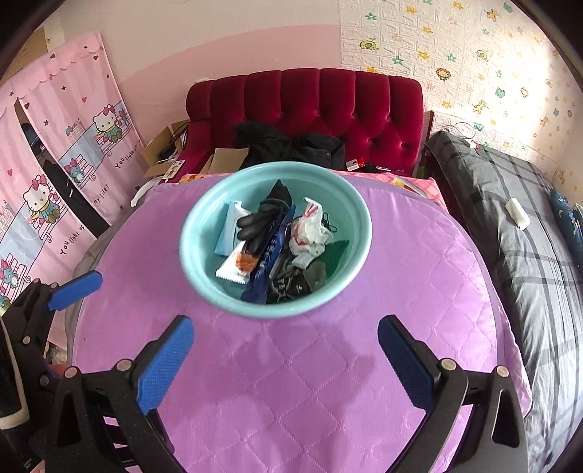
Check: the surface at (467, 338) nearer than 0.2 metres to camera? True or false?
False.

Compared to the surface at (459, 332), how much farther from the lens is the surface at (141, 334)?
0.064 metres.

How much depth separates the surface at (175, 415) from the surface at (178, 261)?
0.154 metres.

